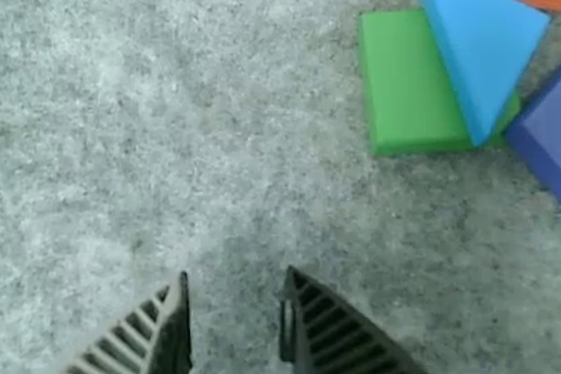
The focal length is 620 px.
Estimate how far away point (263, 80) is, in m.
0.156
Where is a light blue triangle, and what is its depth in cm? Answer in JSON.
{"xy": [477, 29], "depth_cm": 13.7}
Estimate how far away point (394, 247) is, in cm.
14.5
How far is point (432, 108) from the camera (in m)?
0.141
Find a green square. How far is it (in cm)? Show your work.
Position in the image: (397, 90)
Endpoints: (406, 9), (422, 151)
Apparent span = sqrt((422 - 406)^2 + (151 - 9)^2) = 143 px
Real span: about 3.4 cm
Depth = focal length * real span / apparent span = 620 * 3.4 / 143 = 14.7 cm
